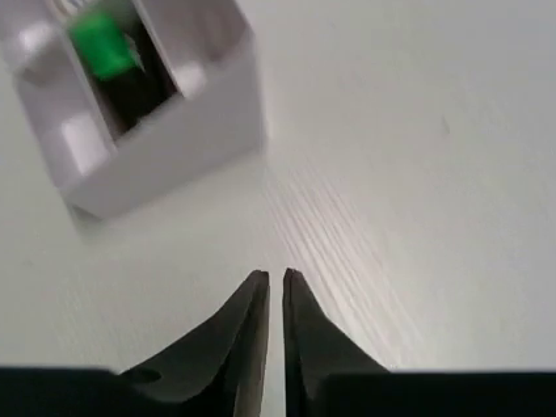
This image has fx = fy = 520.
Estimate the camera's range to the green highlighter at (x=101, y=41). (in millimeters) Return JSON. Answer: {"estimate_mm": 326}
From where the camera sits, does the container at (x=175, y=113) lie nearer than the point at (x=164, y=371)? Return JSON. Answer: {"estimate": false}
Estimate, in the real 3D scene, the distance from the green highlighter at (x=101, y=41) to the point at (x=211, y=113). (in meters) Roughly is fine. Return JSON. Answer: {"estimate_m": 0.09}
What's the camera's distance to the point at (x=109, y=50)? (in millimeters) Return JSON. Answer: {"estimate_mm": 327}
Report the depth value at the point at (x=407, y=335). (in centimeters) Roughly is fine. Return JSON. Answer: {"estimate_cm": 35}
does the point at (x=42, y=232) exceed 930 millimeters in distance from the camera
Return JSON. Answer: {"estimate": false}
